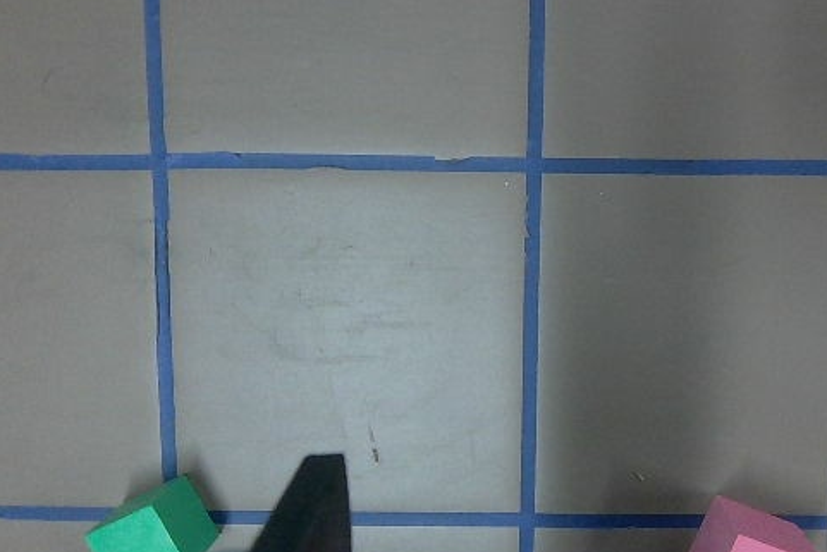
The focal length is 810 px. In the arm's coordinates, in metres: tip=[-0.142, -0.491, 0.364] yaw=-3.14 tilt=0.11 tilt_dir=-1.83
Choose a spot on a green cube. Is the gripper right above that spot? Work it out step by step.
Green cube: at (160, 528)
Going straight down, the gripper lands at: (547, 276)
Error right in the picture ≈ -0.235 m
Error up in the picture ≈ -0.144 m
Picture right, in the arm's axes = (cos(yaw), sin(yaw)) = (cos(-3.14), sin(-3.14)) = (-1.000, -0.002)
Picture up, in the arm's axes = (-sin(yaw), cos(yaw)) = (0.002, -1.000)
Move = error right × picture right + error up × picture up = -0.235 × (-1.000, -0.002) + (-0.144) × (0.002, -1.000) = (0.235, 0.144) m
Target = tip + move = (-0.142, -0.491) + (0.235, 0.144) = (0.093, -0.347) m
Distance to move = √(0.235² + 0.144²) = 0.276 m
Lined up (within 0.02 m)? 0.276 ≥ 0.02, so no
